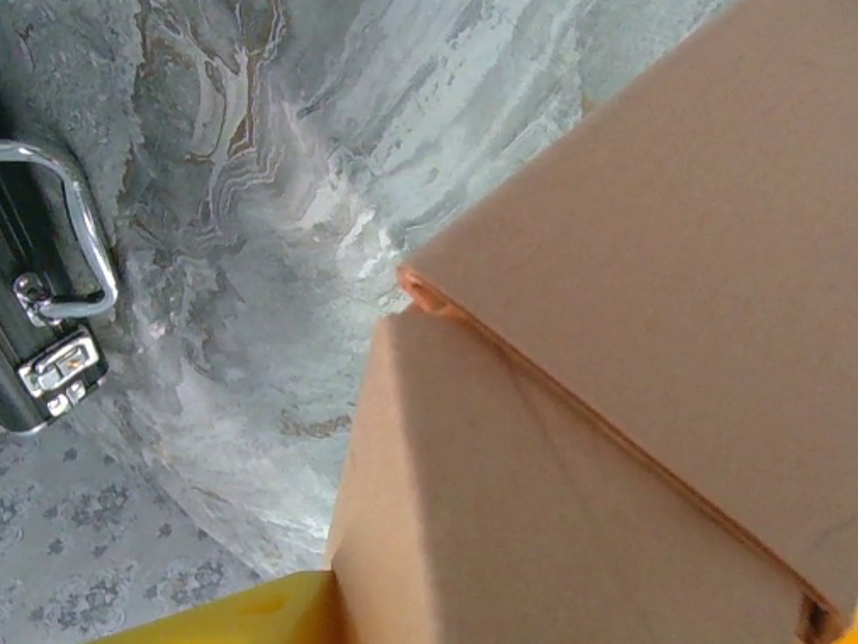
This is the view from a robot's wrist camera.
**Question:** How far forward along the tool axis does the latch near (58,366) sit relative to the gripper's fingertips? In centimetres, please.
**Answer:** 25.0 cm

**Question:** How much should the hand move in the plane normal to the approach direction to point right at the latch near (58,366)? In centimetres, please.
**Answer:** left: 24.1 cm, down: 9.0 cm

